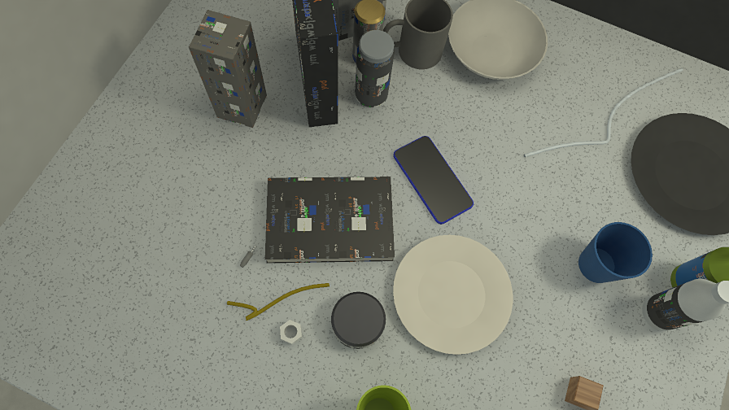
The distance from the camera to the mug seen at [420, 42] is 99.1 centimeters.
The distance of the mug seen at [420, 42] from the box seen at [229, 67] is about 35.0 centimeters.
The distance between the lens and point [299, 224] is 92.0 centimeters.
